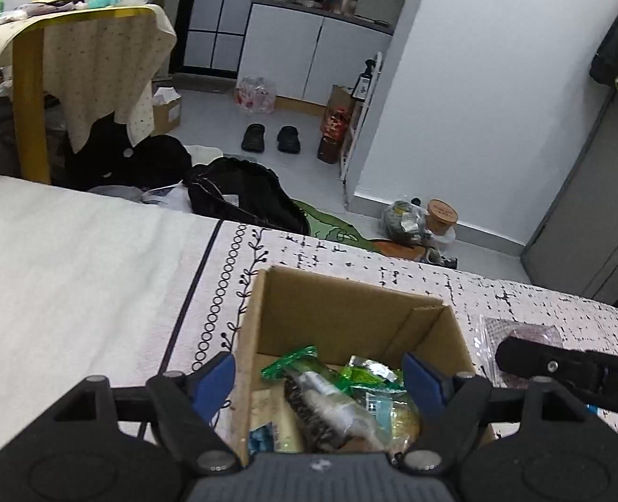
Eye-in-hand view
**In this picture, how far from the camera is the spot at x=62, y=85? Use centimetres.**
76.5 centimetres

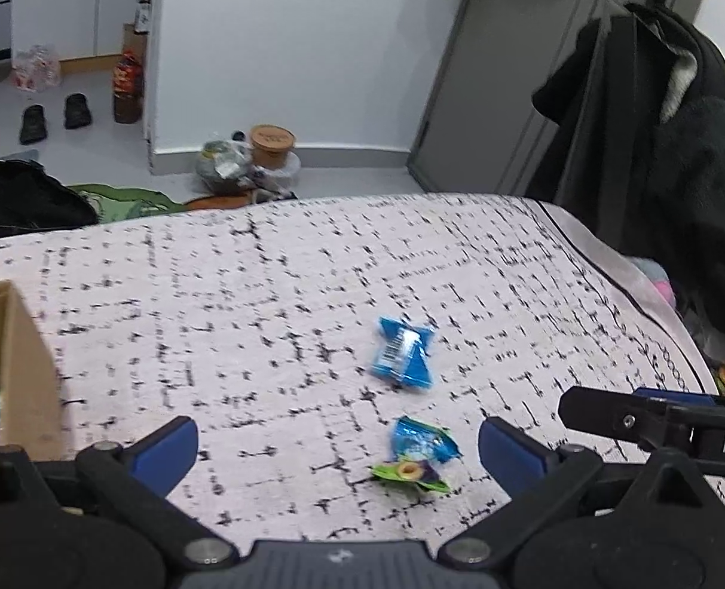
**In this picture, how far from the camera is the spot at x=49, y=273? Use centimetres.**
31.4 centimetres

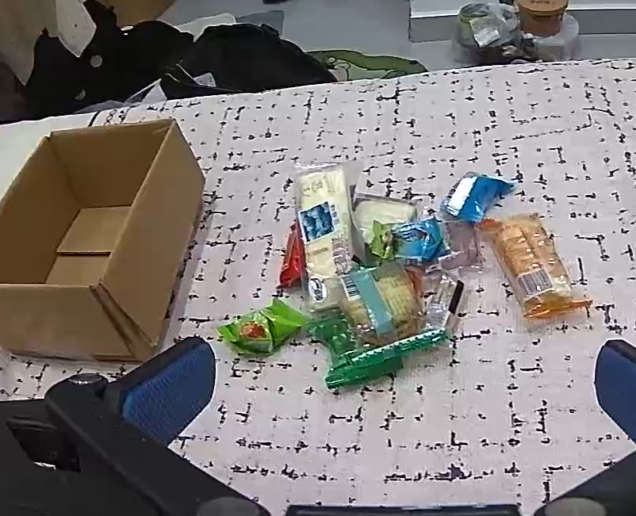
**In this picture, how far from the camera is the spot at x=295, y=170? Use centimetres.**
58.3 centimetres

